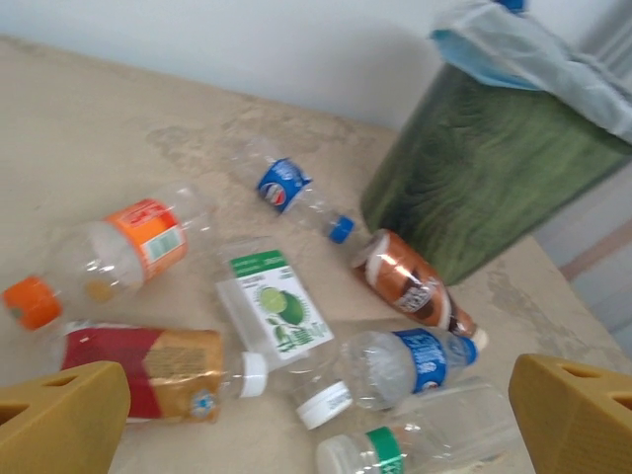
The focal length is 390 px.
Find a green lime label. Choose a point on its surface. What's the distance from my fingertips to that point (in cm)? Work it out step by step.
Where the fingertips would meet: pixel (315, 374), depth ≈ 9.4 cm
Green lime label: pixel (292, 323), depth ≈ 30.1 cm
Ahead = object depth − fingertip depth = 30.1 − 9.4 = 20.7 cm
Right of the fingertips ≈ -1.6 cm
Down from the fingertips ≈ 3.5 cm
Distance = √(ahead² + right² + down²) = √(20.7² + (-1.6)² + 3.5²) = 21.1 cm
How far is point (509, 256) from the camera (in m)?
0.62
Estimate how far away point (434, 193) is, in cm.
41.2
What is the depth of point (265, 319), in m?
0.29
